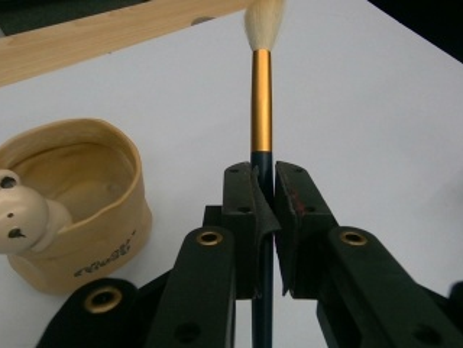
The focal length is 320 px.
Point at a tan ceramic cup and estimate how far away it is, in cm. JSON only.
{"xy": [73, 199], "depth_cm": 21.7}
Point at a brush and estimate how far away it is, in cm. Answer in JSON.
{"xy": [261, 102], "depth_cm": 9.3}
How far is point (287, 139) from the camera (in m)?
0.300
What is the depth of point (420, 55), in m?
0.421
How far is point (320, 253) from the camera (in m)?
0.078
